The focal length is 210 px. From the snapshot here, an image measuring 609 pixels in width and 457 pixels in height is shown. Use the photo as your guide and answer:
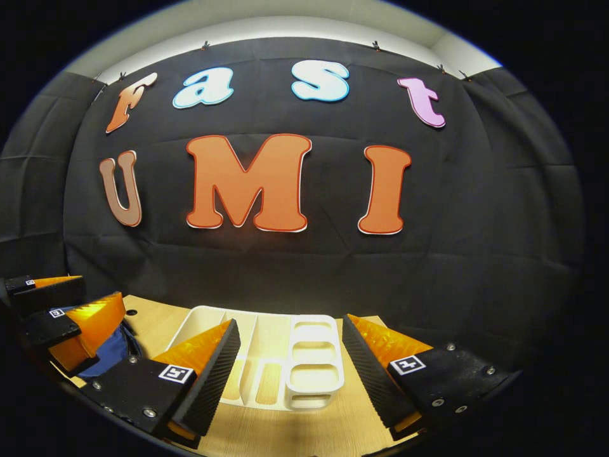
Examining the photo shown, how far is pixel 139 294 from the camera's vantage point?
2.079 ft

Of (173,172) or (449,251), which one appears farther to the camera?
(449,251)

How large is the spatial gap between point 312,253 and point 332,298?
0.207 metres

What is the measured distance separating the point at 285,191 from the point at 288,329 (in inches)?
16.47

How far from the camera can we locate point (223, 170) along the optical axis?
1.764ft

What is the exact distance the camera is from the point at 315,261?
623 mm

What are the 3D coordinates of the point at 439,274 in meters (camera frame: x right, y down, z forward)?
(0.554, 0.201, 0.662)

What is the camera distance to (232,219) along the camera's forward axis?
0.573 meters

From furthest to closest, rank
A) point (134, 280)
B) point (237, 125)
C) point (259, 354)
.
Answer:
1. point (134, 280)
2. point (237, 125)
3. point (259, 354)

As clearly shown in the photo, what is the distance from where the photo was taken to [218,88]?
1.620 ft

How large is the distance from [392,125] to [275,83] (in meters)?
0.420

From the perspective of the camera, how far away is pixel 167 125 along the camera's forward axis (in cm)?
48.8

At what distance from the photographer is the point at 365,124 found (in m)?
0.545

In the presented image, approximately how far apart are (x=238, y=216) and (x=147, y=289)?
1.901 ft

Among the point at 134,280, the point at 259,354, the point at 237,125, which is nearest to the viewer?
the point at 259,354

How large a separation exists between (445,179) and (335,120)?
45.4 centimetres

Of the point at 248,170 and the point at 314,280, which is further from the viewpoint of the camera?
the point at 314,280

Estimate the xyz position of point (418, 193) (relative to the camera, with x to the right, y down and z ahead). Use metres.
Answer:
(0.386, -0.132, 0.594)

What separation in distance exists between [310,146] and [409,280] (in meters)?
0.620

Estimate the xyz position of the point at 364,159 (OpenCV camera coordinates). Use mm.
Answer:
(187, -236, 564)

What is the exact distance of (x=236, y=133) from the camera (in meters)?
0.523

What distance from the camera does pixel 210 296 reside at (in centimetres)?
64.3

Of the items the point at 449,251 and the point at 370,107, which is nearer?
the point at 370,107
